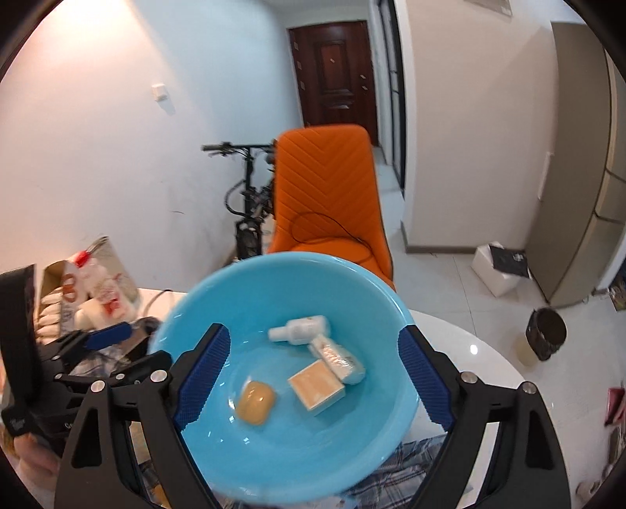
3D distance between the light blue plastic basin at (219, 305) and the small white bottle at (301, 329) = 12.2 centimeters
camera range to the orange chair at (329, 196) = 90.7 centimeters
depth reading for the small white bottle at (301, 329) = 32.9 centimeters
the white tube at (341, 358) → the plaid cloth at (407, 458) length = 15.5 centimeters
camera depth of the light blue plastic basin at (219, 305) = 32.0 centimeters
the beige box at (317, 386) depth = 25.6 centimeters
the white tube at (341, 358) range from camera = 27.5 centimeters
